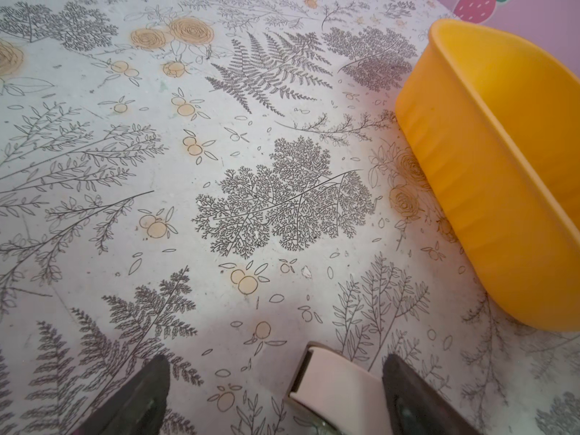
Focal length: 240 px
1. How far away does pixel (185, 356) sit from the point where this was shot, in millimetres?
113 millimetres, roughly.
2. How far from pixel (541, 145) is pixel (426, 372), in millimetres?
Roughly 262 millimetres in a straight line.
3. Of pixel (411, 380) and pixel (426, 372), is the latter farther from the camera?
yes
